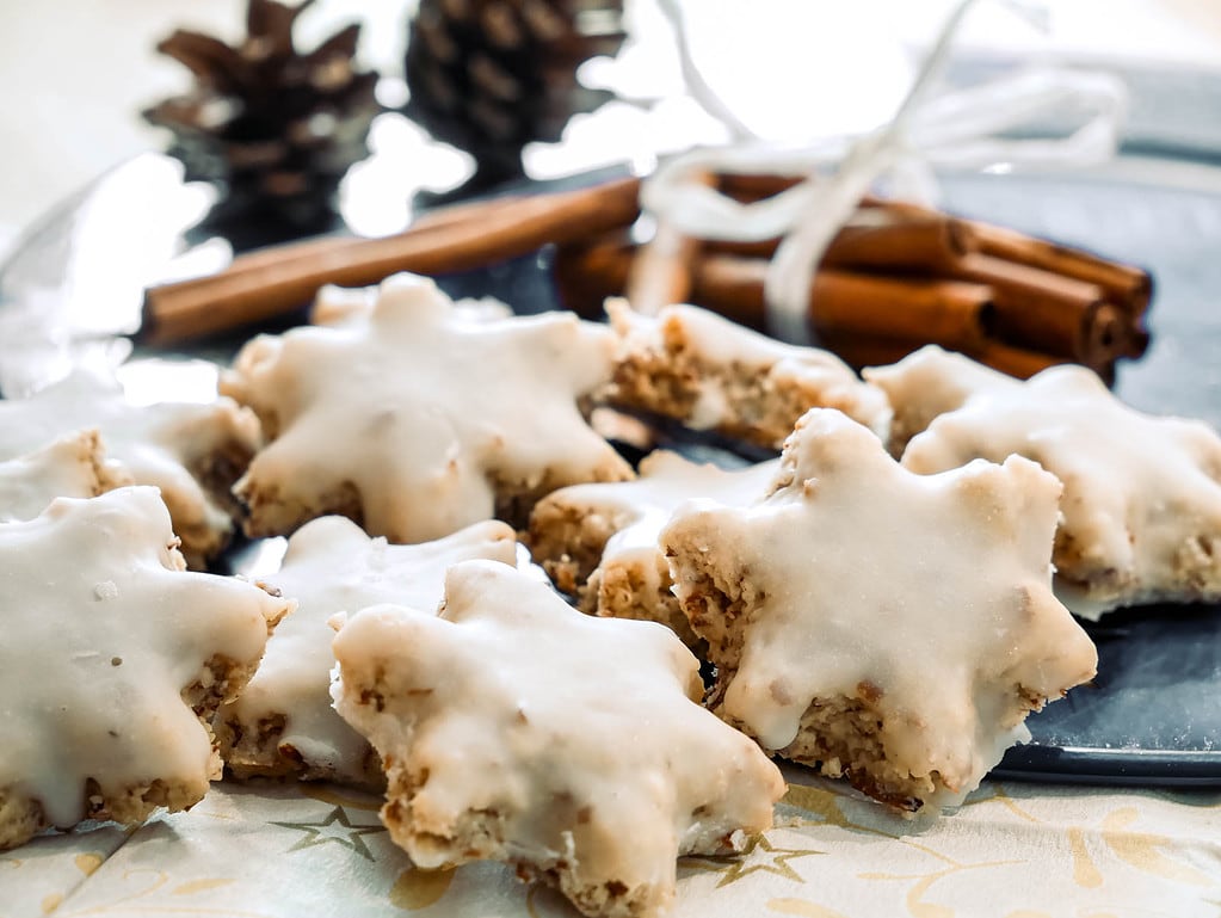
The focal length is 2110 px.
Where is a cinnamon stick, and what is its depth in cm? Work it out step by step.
Position in the image: (382, 259)
Edges: (145, 318), (635, 197)
Size in pixels = √((635 − 145)² + (318 − 197)²) = 505 px
Physical size ≈ 8.0 cm
Depth = focal length × physical size / size in pixels = 2110 × 8.0 / 505 = 33.4 cm
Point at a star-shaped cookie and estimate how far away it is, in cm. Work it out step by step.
Position in the image: (881, 610)
Edges: (665, 530), (1074, 684)
Size in pixels = √((1074 − 665)² + (684 − 530)²) = 437 px
Physical size ≈ 5.0 cm
Depth = focal length × physical size / size in pixels = 2110 × 5.0 / 437 = 24.1 cm
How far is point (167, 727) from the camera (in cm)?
22.6
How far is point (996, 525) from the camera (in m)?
0.241
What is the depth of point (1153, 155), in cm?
39.3
